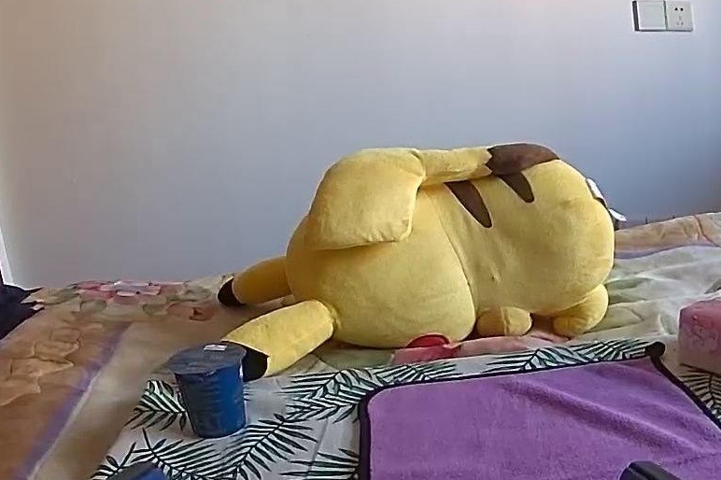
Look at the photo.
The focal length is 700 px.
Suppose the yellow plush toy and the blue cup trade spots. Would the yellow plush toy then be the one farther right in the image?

no

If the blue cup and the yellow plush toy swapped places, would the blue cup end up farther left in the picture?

no

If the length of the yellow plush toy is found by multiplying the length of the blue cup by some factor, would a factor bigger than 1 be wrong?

no

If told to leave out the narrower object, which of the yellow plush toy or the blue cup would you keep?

the yellow plush toy

